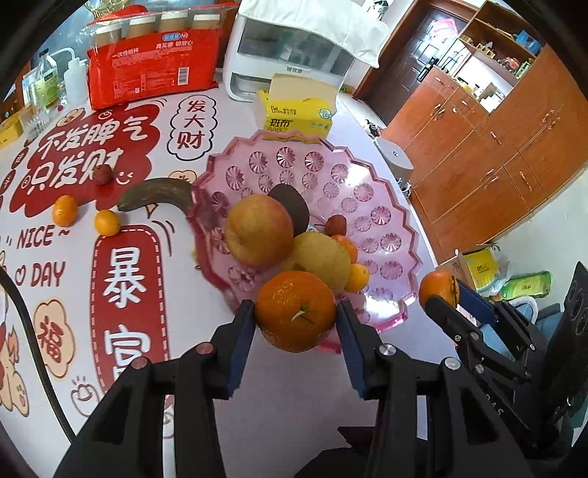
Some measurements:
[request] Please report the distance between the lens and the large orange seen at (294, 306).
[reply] In this image, the depth of the large orange seen at (294, 306) is roughly 0.104 m.
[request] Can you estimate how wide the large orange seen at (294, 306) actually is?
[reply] The true width of the large orange seen at (294, 306) is 0.042 m.
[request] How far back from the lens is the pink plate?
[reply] The distance between the lens and the pink plate is 0.317 m.
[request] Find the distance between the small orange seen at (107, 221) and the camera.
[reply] The camera sees the small orange seen at (107, 221) at a depth of 0.189 m.
